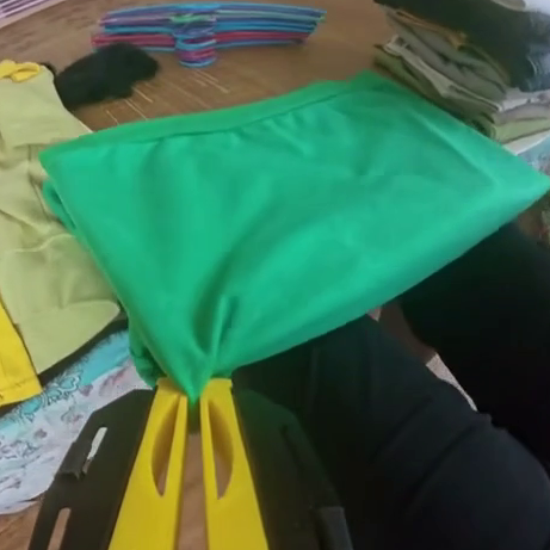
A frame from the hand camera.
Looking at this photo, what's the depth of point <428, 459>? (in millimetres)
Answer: 195 millimetres
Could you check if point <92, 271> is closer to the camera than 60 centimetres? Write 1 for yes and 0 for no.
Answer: 1
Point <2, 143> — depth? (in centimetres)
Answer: 35.1 centimetres
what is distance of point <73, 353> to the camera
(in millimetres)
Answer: 254 millimetres
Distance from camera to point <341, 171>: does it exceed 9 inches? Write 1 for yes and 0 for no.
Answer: 1
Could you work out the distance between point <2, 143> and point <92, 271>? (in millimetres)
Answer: 299 millimetres
